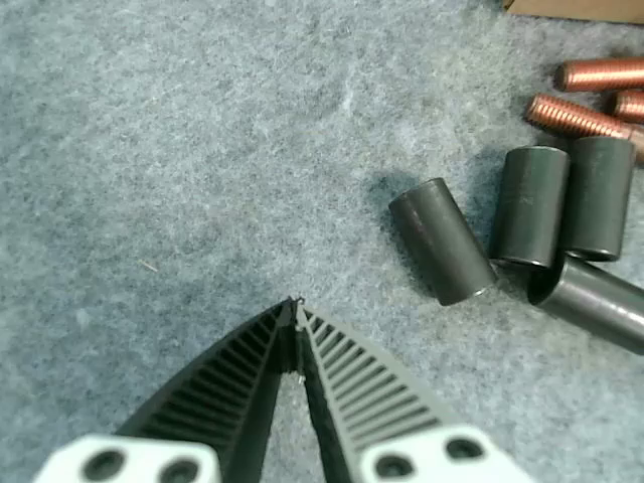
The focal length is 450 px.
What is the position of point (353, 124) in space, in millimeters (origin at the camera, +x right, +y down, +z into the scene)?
(10, -37, 144)

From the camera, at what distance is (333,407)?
86 millimetres

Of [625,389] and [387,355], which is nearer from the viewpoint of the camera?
[387,355]

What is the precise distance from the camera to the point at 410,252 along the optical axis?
13.4 cm

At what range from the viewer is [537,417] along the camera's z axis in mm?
134

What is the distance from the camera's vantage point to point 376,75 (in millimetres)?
146

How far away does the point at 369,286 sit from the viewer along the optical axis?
5.48 inches

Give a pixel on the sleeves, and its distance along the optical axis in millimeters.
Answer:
(442,240), 125 millimeters

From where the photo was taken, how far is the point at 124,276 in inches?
5.54

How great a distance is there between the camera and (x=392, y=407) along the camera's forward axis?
0.086 m

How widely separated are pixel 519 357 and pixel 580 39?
0.338ft

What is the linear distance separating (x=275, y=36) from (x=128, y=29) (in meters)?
0.048

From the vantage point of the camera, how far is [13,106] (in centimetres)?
14.8

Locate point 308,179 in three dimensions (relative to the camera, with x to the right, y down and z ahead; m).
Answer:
(-0.004, -0.019, 0.143)

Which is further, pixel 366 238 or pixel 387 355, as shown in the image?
pixel 366 238

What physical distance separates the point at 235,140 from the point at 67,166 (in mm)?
54

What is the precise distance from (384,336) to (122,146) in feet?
0.334
